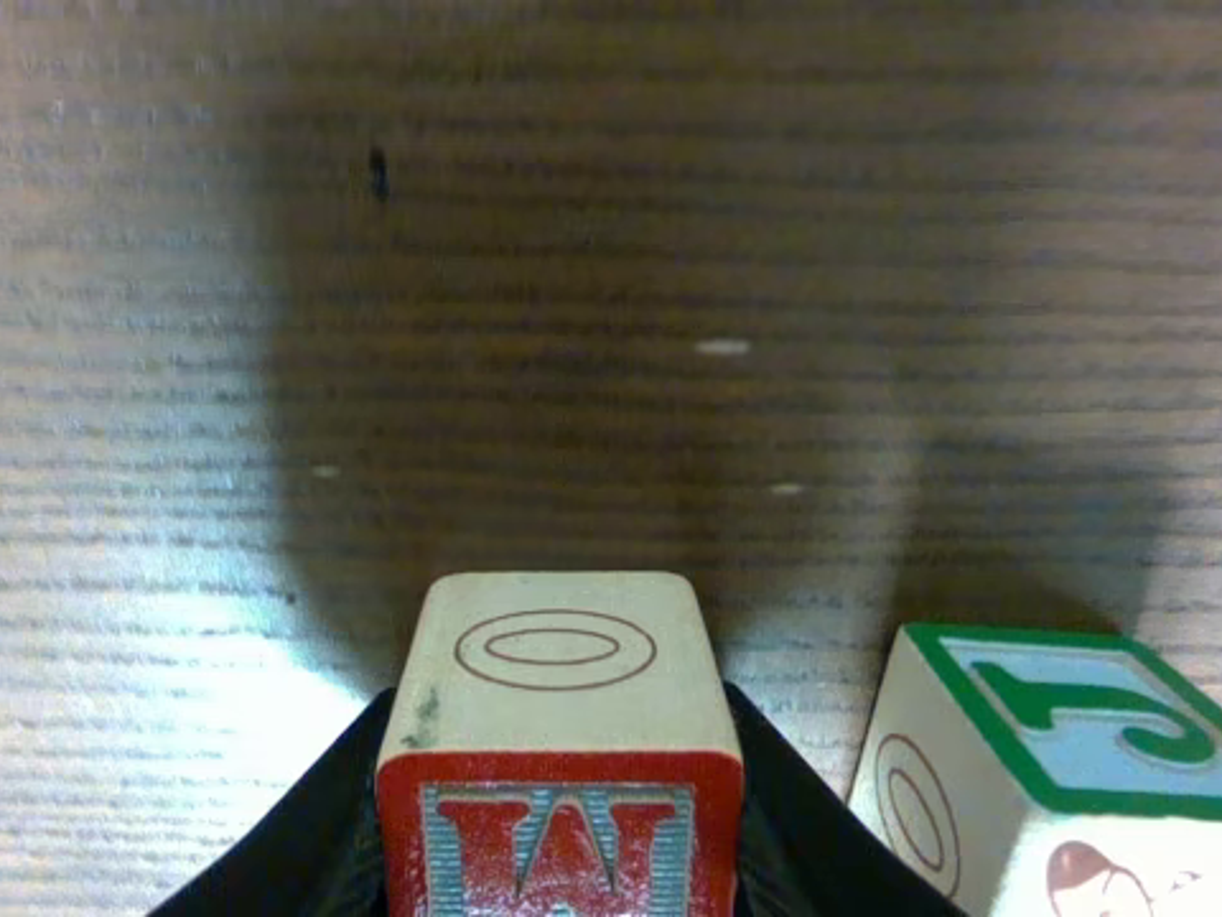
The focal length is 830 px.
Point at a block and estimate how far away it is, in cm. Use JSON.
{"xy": [561, 767], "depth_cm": 7.0}
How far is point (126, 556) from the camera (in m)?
0.09
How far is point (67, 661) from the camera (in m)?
0.10
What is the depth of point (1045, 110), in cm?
7.7
